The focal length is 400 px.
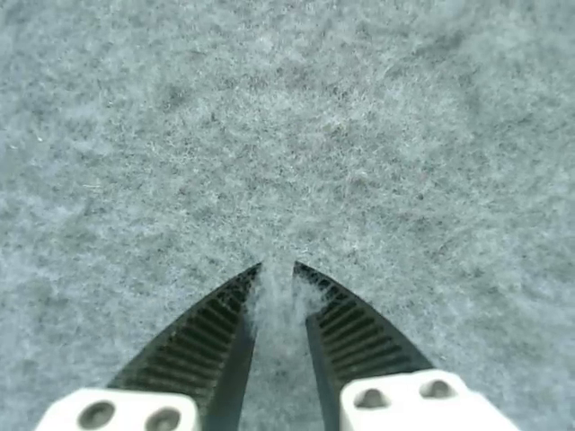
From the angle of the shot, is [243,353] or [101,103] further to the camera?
[101,103]

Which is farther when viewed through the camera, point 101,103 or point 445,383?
point 101,103

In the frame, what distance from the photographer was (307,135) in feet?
0.459

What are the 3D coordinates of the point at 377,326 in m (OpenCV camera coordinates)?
(0.023, 0.028, 0.101)

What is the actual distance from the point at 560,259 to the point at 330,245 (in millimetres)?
75

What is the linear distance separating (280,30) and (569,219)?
11.7 cm

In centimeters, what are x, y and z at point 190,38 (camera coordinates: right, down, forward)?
(-3.4, -6.3, 14.5)

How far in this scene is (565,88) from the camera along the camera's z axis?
139mm

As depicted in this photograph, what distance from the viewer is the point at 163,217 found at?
0.138 metres

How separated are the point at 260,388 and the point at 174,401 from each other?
0.069m

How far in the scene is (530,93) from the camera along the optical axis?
0.139 metres

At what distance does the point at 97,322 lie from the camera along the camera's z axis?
5.32 inches

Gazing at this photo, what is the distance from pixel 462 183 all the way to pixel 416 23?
0.058 meters

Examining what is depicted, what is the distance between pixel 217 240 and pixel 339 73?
0.234 feet

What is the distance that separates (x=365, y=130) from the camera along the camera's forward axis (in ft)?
0.457

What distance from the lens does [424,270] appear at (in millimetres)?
134

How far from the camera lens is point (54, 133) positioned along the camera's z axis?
143 mm

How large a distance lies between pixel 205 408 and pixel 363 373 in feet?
0.112

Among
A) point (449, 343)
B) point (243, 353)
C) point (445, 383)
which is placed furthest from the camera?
point (449, 343)

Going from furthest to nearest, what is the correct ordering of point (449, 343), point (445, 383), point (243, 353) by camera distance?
point (449, 343)
point (243, 353)
point (445, 383)

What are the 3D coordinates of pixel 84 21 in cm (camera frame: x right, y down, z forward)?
(-7.3, -6.9, 14.7)

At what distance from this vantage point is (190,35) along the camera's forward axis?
14.5cm

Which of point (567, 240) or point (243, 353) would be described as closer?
point (243, 353)
